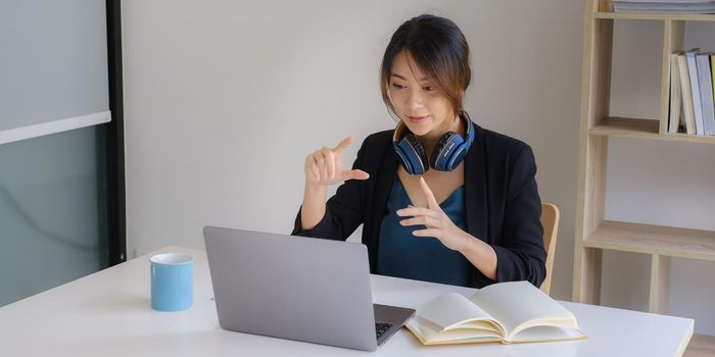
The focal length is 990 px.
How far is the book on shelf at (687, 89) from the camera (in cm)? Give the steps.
Endpoints: (681, 53), (690, 134)
True size ≈ 22.5 cm
Size in pixels = √((690 - 681)² + (134 - 53)²) = 81 px
Distance from the camera = focal length × true size / size in pixels = 990 × 22.5 / 81 = 275.0 cm
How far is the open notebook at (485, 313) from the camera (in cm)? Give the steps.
Endpoints: (405, 323), (575, 317)
True size ≈ 31.4 cm
Size in pixels = √((575 - 405)² + (323 - 317)²) = 170 px
Distance from the camera = focal length × true size / size in pixels = 990 × 31.4 / 170 = 182.9 cm
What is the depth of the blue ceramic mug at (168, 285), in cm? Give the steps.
Endpoints: (171, 252), (171, 311)
True size ≈ 11.6 cm
Size in pixels = 311 - 252 = 59 px
Distance from the camera = focal length × true size / size in pixels = 990 × 11.6 / 59 = 194.6 cm
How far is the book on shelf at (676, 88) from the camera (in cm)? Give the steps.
Endpoints: (677, 52), (674, 133)
True size ≈ 22.5 cm
Size in pixels = √((677 - 674)² + (133 - 52)²) = 81 px
Distance from the camera = focal length × true size / size in pixels = 990 × 22.5 / 81 = 275.0 cm
